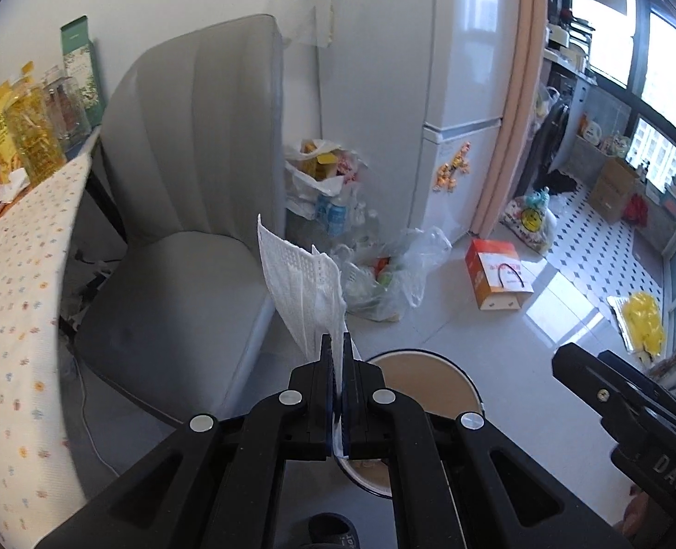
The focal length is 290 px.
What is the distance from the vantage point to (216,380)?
1.269 feet

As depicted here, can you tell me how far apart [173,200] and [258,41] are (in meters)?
0.399

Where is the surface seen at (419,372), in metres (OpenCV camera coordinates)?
(0.143, 0.170, 0.461)

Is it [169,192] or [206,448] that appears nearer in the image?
[206,448]

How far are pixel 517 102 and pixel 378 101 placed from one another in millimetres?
513

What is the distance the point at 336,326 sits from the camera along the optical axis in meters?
0.118

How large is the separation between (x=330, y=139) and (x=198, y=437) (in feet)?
3.639

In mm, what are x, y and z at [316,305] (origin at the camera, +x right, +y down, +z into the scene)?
(-9, 13, 124)

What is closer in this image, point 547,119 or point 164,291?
point 164,291

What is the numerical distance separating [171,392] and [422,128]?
0.808 meters

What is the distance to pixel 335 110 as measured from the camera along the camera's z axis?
0.892m

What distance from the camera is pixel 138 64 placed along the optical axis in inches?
15.05

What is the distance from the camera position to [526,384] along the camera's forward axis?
2.525ft

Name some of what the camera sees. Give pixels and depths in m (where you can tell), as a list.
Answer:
- dotted cloth (9, 307)
- refrigerator (463, 113): 0.631 m

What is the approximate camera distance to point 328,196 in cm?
82.5

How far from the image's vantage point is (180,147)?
48.1 centimetres

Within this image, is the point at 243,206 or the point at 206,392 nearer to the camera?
the point at 206,392

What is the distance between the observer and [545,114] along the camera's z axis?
0.894m
